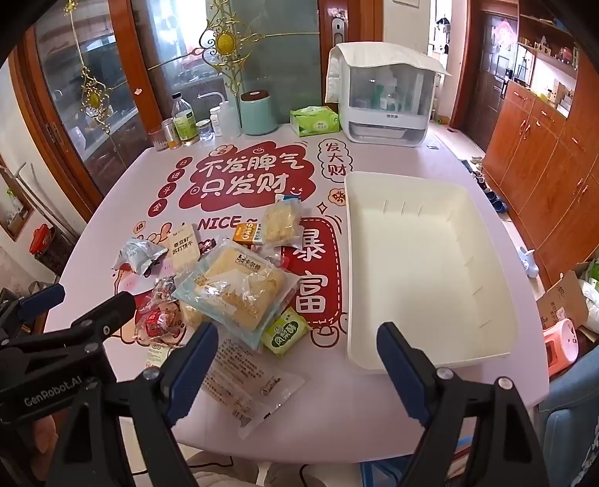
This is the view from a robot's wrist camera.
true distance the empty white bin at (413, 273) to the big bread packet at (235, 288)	11 in
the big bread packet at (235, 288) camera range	12 in
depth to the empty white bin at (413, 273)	13 in
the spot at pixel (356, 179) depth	15 in
